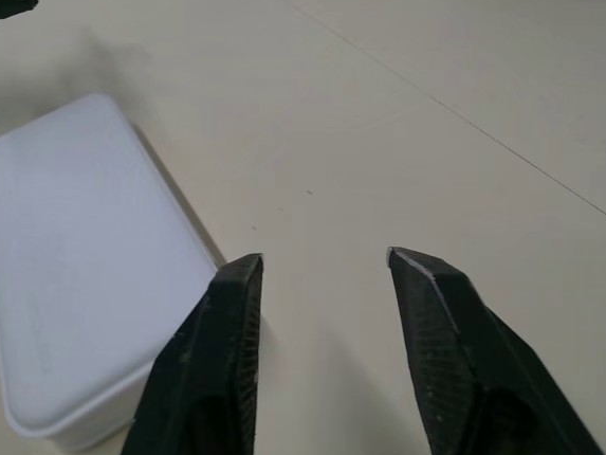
- Compute the depth of the spot at pixel column 18, row 393 in camera coordinates. Tell me briefly.
- About 13.9 centimetres from the camera.
- Between the spot at pixel column 235, row 251 and the spot at pixel column 559, row 392, which is nearer the lens? Tell me briefly.
- The spot at pixel column 559, row 392 is the nearer one.
- Please give distance of the spot at pixel column 559, row 392 from the spot at pixel column 199, row 181. Tell me briefly.
- Around 20.5 centimetres.
